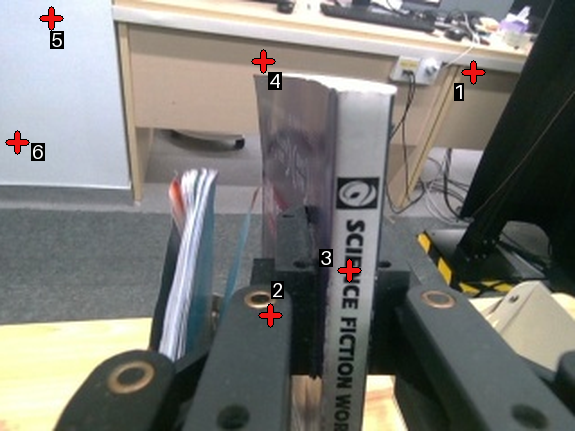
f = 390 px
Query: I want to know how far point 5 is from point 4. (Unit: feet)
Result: 2.1 ft
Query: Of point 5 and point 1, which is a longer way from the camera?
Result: point 1
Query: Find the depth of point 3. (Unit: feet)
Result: 0.2 ft
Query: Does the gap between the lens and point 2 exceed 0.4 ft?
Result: no
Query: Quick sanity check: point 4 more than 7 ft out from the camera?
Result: no
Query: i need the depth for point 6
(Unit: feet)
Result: 4.4 ft
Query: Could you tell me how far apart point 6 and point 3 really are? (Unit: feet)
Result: 5.3 ft
